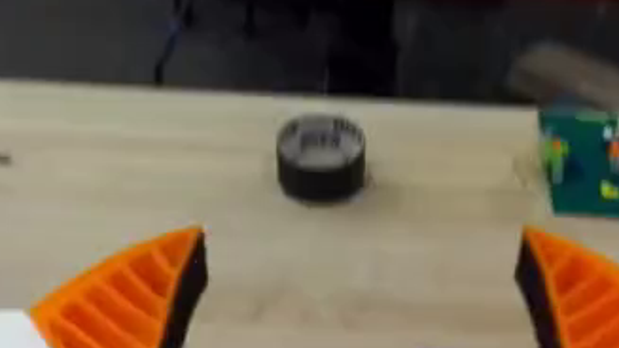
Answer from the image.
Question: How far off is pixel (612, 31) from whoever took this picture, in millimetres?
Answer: About 2480 millimetres

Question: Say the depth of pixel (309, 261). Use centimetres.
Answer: About 59 centimetres

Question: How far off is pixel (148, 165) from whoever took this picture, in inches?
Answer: About 27 inches

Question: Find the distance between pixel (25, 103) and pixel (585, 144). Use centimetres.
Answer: About 60 centimetres

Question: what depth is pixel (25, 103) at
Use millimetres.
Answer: About 774 millimetres

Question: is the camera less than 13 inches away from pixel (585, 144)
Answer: No

